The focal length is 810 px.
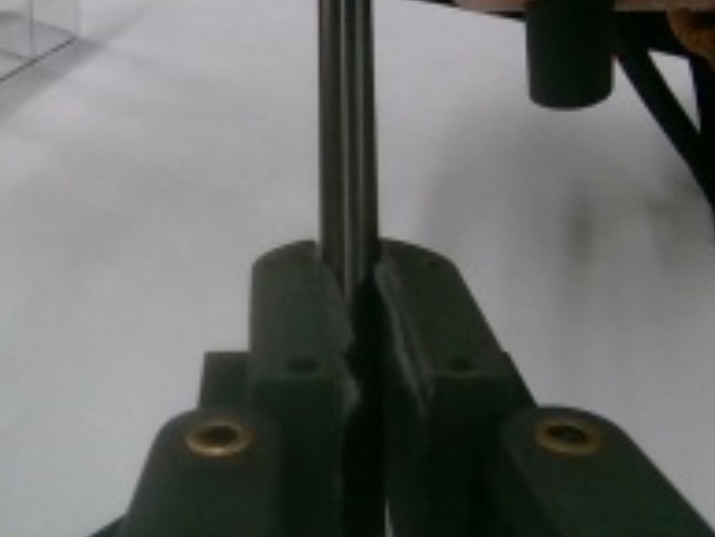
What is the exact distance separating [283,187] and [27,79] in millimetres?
142

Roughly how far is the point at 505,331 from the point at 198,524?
22.4 centimetres

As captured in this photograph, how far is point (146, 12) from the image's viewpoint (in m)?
0.443

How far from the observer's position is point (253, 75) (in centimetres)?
40.1

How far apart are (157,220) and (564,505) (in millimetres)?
248

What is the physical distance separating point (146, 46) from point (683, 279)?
27.9cm

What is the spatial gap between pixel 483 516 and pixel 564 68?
0.210 m

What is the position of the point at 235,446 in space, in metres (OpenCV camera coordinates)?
(-0.011, 0.015, 0.069)

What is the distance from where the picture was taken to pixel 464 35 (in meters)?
0.489

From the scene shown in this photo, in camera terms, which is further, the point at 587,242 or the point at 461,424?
the point at 587,242

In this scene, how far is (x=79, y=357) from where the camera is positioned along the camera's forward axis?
231mm

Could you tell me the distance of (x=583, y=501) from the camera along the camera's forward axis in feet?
0.212

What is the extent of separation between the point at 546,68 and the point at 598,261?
8.7 centimetres

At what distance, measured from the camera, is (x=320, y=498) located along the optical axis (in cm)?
7.8

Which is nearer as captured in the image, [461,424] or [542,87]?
[461,424]

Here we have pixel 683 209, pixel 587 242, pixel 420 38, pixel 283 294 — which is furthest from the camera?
pixel 420 38

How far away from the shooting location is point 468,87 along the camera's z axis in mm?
429

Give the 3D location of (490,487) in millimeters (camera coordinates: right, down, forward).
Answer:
(12, 20, 76)

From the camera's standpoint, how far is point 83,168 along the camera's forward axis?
0.311 meters

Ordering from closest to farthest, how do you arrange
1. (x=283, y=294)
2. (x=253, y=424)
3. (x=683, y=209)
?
1. (x=253, y=424)
2. (x=283, y=294)
3. (x=683, y=209)

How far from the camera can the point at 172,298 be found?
0.259 meters

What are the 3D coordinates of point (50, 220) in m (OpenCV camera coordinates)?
(-0.112, -0.017, 0.281)

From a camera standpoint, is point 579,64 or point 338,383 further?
point 579,64
